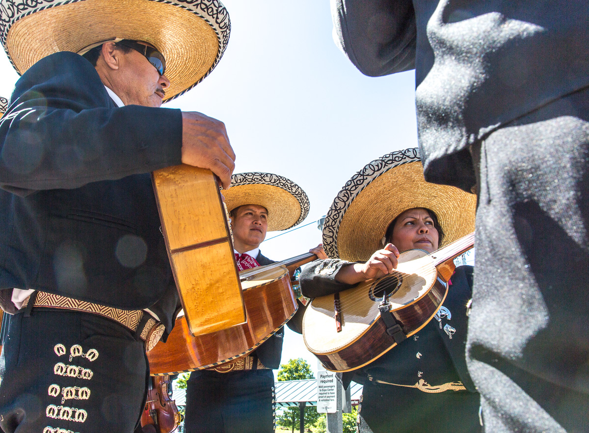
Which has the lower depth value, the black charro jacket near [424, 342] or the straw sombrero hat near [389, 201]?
The black charro jacket.

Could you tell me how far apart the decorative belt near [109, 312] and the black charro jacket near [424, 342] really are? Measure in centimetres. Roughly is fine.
100 cm.

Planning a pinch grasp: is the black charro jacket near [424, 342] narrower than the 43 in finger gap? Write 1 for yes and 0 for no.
1

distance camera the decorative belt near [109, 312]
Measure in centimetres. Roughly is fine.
138 cm.

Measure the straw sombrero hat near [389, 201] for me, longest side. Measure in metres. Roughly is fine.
0.60 m.

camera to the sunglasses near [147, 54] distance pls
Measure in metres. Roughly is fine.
1.80 m.

